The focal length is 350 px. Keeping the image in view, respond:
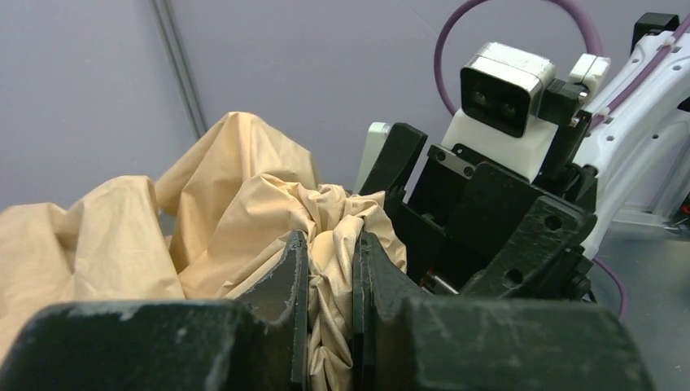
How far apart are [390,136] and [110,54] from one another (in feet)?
2.236

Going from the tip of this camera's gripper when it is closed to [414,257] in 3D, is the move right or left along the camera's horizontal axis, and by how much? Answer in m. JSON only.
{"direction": "right", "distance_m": 0.049}

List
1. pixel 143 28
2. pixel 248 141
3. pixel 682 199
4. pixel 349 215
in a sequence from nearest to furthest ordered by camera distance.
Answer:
1. pixel 349 215
2. pixel 248 141
3. pixel 682 199
4. pixel 143 28

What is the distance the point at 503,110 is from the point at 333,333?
0.496 feet

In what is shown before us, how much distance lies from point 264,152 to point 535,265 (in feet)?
0.475

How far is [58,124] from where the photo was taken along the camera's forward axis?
584 millimetres

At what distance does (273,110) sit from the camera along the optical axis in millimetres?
810

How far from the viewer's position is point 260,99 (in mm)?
805

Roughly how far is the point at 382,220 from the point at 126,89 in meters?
0.744

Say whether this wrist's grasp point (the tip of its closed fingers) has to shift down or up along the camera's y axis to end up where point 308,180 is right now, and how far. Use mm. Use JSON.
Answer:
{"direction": "up", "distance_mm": 26}

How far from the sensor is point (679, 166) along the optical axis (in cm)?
61.6

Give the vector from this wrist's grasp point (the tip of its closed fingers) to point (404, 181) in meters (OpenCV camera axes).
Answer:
(0.040, -0.028, 0.070)

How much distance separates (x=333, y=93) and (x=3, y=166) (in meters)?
0.562

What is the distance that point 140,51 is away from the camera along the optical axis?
28.12 inches

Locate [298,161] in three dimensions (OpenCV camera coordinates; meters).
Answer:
(-0.025, -0.018, 0.188)

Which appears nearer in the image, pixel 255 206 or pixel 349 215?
pixel 349 215

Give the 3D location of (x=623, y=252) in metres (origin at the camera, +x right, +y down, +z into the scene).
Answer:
(0.481, 0.098, 0.599)

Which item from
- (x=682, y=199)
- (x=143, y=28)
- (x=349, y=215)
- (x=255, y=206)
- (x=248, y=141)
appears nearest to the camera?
(x=349, y=215)

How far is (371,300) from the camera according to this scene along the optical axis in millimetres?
79

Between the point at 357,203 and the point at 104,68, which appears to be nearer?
the point at 357,203

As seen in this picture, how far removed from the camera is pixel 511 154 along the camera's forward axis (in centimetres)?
20.0

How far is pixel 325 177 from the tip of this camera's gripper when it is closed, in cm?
72.6

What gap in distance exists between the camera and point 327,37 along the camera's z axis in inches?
26.81

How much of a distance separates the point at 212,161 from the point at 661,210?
820 millimetres

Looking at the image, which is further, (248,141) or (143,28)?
(143,28)

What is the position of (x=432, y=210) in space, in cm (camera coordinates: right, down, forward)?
(5.8, 0.9, 23.1)

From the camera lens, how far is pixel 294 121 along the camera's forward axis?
2.661ft
